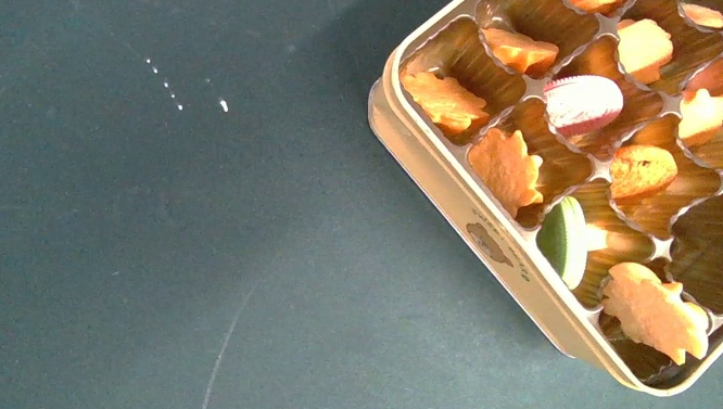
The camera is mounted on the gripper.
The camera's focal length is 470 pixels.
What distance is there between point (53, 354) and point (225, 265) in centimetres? 8.5
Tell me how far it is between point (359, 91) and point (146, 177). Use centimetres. 10.9
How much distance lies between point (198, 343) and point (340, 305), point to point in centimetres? 6.8
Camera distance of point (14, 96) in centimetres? 21.2
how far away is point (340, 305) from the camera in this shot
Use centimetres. 22.8
